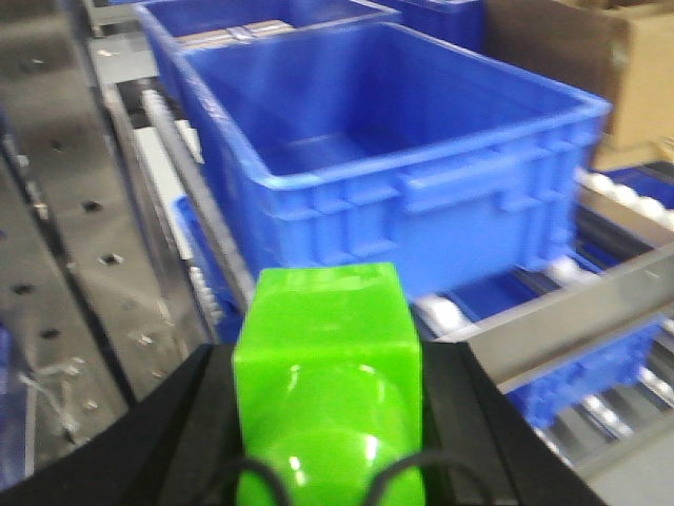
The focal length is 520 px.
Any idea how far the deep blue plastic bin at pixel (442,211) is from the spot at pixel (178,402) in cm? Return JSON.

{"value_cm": 36.9}

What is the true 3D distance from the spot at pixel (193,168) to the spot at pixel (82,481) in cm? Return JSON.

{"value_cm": 64.8}

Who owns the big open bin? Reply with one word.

Unknown

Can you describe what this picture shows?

A dark gripper is holding a shiny bright green object in front of blue plastic bins sitting on metal racks with rollers.

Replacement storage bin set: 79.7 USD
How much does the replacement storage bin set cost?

79.7 USD

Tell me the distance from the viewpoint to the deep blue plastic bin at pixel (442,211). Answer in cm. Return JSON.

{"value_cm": 43.5}

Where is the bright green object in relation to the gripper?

It is between the gripper's dark fingers.

